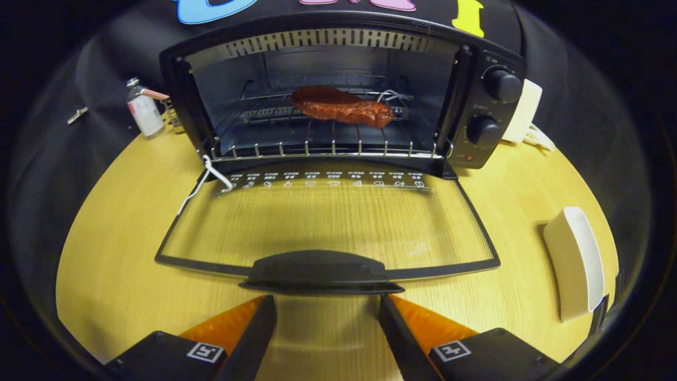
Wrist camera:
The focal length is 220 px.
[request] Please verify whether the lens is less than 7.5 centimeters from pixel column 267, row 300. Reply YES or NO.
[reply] NO.
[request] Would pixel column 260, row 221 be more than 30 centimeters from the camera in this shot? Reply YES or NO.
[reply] NO.
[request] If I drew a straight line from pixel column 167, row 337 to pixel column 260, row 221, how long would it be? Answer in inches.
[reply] 5.6 inches.
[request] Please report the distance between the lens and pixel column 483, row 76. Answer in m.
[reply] 0.129 meters.
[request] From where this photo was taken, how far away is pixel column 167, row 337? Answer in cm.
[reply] 5.2 centimeters.
